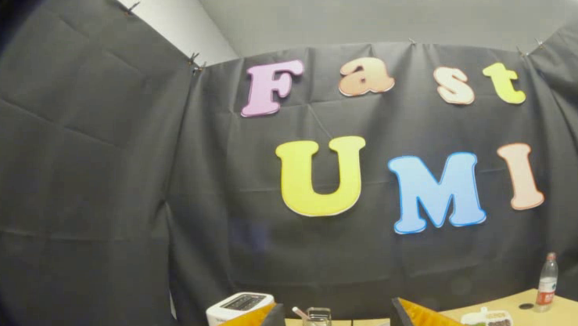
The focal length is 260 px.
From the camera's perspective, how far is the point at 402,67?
1.115 meters

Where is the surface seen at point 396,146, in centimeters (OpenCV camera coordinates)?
(43.3, -7.9, 94.2)

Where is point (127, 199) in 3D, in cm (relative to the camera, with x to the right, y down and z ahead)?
(-65.5, 14.3, 83.4)

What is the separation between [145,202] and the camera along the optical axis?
91.5 centimetres

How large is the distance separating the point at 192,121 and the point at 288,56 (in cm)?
66.3

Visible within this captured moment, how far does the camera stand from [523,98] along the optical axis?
0.864 meters

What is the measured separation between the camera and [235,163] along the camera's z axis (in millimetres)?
1074

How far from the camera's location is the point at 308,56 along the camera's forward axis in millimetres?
1285

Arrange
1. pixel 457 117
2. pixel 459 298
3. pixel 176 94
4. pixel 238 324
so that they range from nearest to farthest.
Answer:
pixel 238 324
pixel 459 298
pixel 457 117
pixel 176 94

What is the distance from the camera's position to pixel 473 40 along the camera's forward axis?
6.460 feet

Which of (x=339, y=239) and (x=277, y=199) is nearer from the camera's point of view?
(x=339, y=239)

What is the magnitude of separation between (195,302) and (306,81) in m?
1.290

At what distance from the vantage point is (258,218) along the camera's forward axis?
972mm

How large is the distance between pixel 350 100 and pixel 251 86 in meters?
0.522

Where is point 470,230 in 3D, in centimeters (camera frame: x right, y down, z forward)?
(69.5, 29.2, 75.0)

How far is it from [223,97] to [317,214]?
0.834m

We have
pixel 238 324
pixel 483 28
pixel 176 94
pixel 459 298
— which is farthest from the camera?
pixel 483 28

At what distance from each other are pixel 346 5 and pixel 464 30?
1349mm

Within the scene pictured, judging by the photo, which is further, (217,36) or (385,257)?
(217,36)

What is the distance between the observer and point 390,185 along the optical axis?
2.908 ft

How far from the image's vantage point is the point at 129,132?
3.025 feet

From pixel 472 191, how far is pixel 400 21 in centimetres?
236.4

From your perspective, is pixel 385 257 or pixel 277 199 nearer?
pixel 385 257
